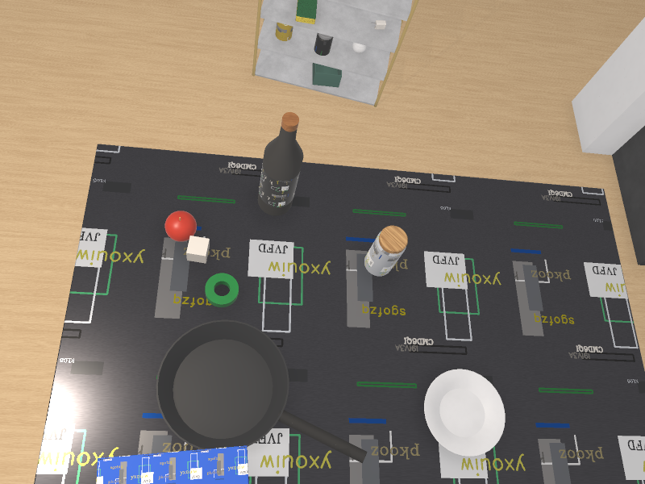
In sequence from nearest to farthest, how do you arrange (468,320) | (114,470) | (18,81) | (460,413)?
(114,470) < (460,413) < (468,320) < (18,81)

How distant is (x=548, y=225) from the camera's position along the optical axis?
140.3 centimetres

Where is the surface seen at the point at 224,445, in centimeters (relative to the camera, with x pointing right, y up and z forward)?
(-17.4, -36.2, 106.0)

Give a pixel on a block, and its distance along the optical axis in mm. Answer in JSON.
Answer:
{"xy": [197, 249], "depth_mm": 1193}

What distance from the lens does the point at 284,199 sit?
123.4 cm

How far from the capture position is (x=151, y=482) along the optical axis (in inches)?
31.09

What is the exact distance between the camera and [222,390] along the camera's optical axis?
3.683 ft

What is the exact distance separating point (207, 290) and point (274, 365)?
200 millimetres

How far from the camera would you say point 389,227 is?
3.854 ft

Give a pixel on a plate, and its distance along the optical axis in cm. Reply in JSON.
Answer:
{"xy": [464, 412], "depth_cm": 118.1}

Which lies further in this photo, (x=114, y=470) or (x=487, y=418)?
(x=487, y=418)

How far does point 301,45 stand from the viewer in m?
2.39

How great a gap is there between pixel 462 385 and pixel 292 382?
0.34 metres

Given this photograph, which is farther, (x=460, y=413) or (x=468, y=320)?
(x=468, y=320)

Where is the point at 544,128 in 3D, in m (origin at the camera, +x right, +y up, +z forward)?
(0.987, 0.503, 2.645)

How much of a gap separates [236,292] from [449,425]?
19.44 inches

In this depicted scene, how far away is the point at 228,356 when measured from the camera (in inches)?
45.27

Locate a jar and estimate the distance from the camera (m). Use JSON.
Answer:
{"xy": [385, 250], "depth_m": 1.164}

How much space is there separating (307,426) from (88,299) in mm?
488

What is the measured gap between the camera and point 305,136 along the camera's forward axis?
2419mm
